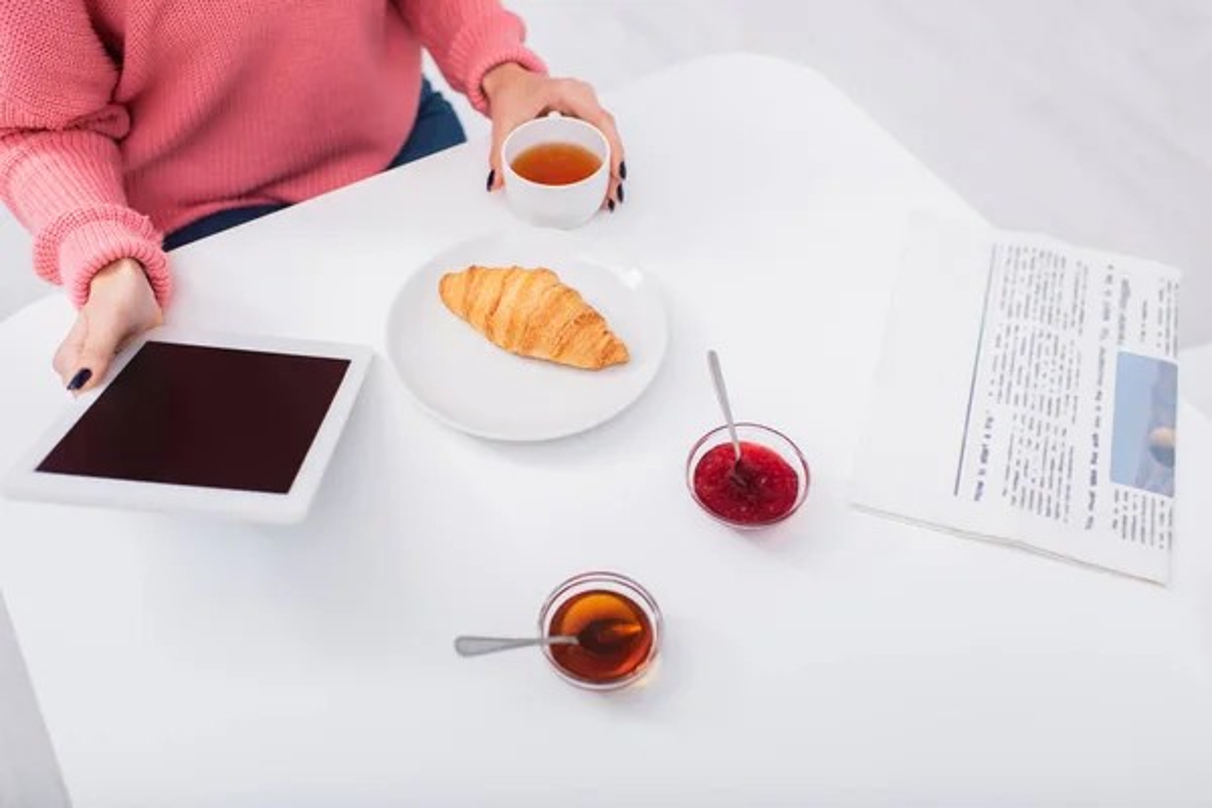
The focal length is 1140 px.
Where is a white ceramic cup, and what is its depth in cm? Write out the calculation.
Position in the image: (556, 196)
Edge pixels: (554, 114), (558, 227)
Apparent size = √((558 - 554)² + (227 - 114)²) = 113 px
Actual size ≈ 10.6 cm
Distance from the camera = focal length · actual size / apparent size = 1140 · 10.6 / 113 = 106.9 cm
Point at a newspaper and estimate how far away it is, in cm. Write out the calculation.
Position in the image: (1029, 398)
Edge pixels: (920, 225), (1154, 580)
Apparent size = √((1154 - 920)² + (580 - 225)²) = 425 px
Actual size ≈ 35.8 cm
Distance from the camera = focal length · actual size / apparent size = 1140 · 35.8 / 425 = 96.0 cm
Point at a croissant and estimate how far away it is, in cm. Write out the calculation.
Position in the image: (532, 316)
Edge pixels: (443, 279), (627, 354)
Apparent size = √((627 - 443)² + (354 - 279)²) = 199 px
Actual size ≈ 16.7 cm
Distance from the camera = focal length · actual size / apparent size = 1140 · 16.7 / 199 = 95.7 cm
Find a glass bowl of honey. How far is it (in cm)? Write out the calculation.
Position in the image: (613, 629)
Edge pixels: (552, 592), (649, 667)
Apparent size = √((649 - 552)² + (667 - 592)²) = 123 px
Actual size ≈ 9.0 cm
Distance from the camera = focal length · actual size / apparent size = 1140 · 9.0 / 123 = 83.4 cm
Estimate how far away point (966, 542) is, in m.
0.88
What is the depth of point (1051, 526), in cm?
88.2
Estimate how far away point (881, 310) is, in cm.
101.7
